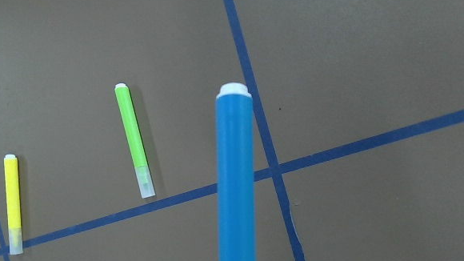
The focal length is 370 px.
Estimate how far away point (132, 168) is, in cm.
43.1
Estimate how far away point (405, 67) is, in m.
0.32
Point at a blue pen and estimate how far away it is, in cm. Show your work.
Position in the image: (237, 240)
Endpoints: (219, 227), (253, 227)
Span in the image = 253 - 219 = 34 px
True span ≈ 1.4 cm
Distance from the camera = focal length * true span / span in the image = 370 * 1.4 / 34 = 15.2 cm
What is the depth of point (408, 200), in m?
0.33
